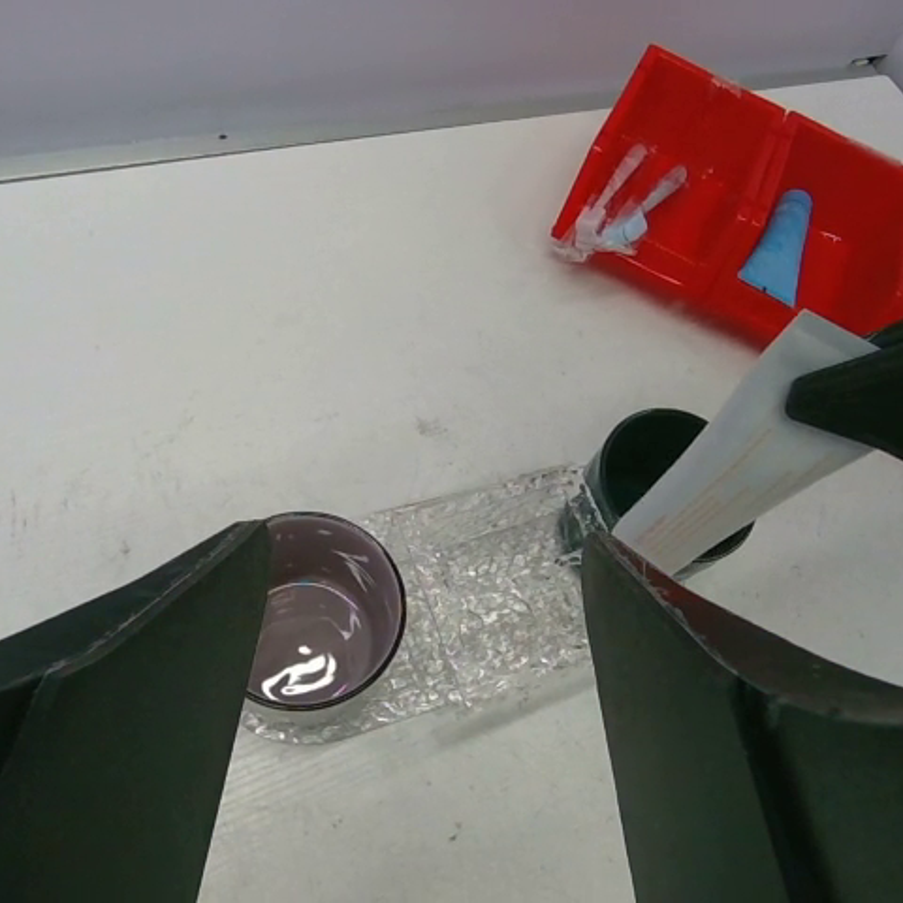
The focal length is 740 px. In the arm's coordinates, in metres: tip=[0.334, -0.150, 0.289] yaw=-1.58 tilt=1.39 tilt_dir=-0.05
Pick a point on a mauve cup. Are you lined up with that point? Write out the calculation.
Mauve cup: at (332, 629)
Spot straight below the gripper: (341, 739)
Gap right in the picture ≈ -0.010 m
Gap up in the picture ≈ 0.054 m
Picture right, in the arm's axes = (cos(yaw), sin(yaw)) = (cos(-1.58), sin(-1.58)) = (-0.009, -1.000)
Picture up, in the arm's axes = (-sin(yaw), cos(yaw)) = (1.000, -0.009)
Move = gap right · picture right + gap up · picture up = -0.010 · (-0.009, -1.000) + 0.054 · (1.000, -0.009) = (0.054, 0.010) m
Target = tip + move = (0.334, -0.150) + (0.054, 0.010) = (0.388, -0.140) m
Distance to move = √(0.054² + 0.010²) = 0.055 m
Lined up (within 0.02 m)? 0.055 ≥ 0.02, so no
